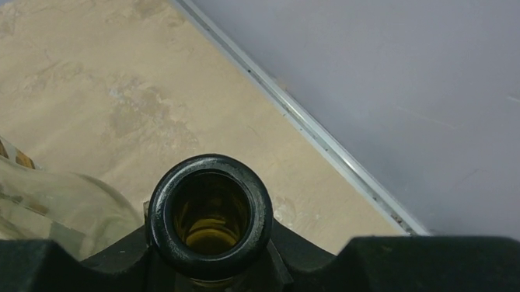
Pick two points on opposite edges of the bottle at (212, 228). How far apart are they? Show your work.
Physical size: about 3.2 cm
Opposite edges: (146, 230), (270, 228)
Size in pixels = sqrt((270 - 146)^2 + (230 - 228)^2) = 124 px
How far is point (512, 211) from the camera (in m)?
0.30
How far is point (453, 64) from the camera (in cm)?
26.8
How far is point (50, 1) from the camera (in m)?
0.53
